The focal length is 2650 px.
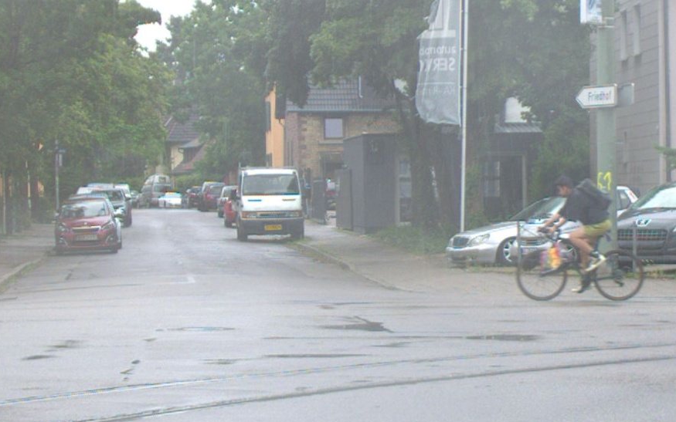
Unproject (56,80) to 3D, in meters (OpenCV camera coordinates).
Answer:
(-7.04, -3.25, 66.15)

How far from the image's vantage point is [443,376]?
21.4 metres

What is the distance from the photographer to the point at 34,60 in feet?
222

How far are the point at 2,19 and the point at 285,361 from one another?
45.3 meters

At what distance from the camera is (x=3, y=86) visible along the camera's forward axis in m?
65.3

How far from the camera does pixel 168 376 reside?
69.9ft

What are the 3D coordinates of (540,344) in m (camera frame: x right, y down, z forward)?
(1.94, 1.27, 25.43)

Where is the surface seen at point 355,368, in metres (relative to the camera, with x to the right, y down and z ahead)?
(0.15, 1.34, 22.55)

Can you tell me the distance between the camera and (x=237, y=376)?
70.4 feet

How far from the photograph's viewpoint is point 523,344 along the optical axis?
2545 cm

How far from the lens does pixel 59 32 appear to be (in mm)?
68465

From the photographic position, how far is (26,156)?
240 feet

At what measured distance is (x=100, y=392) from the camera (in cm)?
1970
